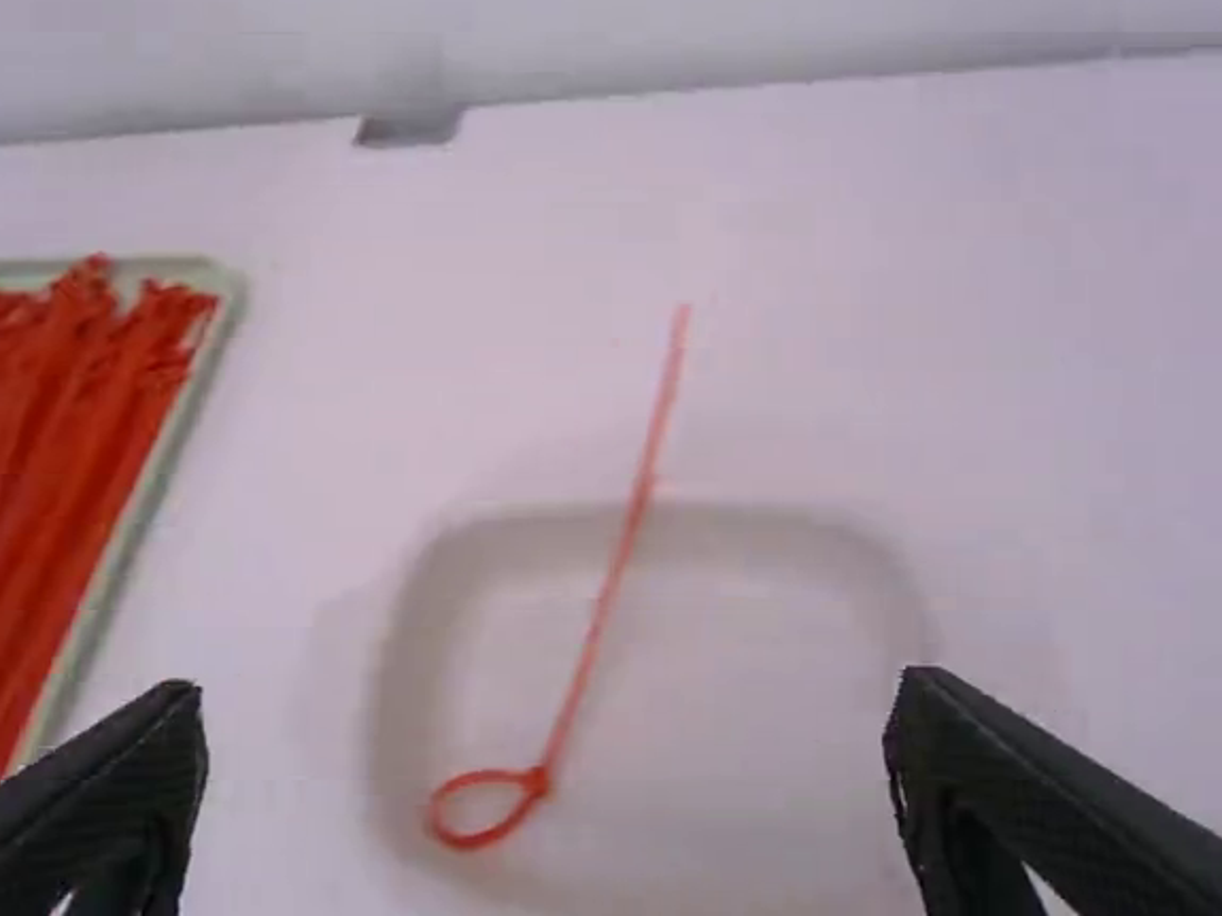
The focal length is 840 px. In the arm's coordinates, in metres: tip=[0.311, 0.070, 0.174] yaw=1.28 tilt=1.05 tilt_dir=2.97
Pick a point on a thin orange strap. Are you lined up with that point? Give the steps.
Thin orange strap: pixel (536, 778)
Spot straight below the gripper: (686, 880)
Offset right in the image ≈ -0.048 m
Offset up in the image ≈ 0.033 m
Image right, in the arm's axes = (cos(yaw), sin(yaw)) = (cos(1.28), sin(1.28)) = (0.287, 0.958)
Image up, in the arm's axes = (-sin(yaw), cos(yaw)) = (-0.958, 0.287)
Move = offset right × image right + offset up × image up = -0.048 × (0.287, 0.958) + 0.033 × (-0.958, 0.287) = (-0.045, -0.037) m
Target = tip + move = (0.311, 0.070) + (-0.045, -0.037) = (0.266, 0.033) m
Length of the move = √((-0.045)² + (-0.037)²) = 0.058 m
Lined up (within 0.02 m)? 0.058 ≥ 0.02, so no
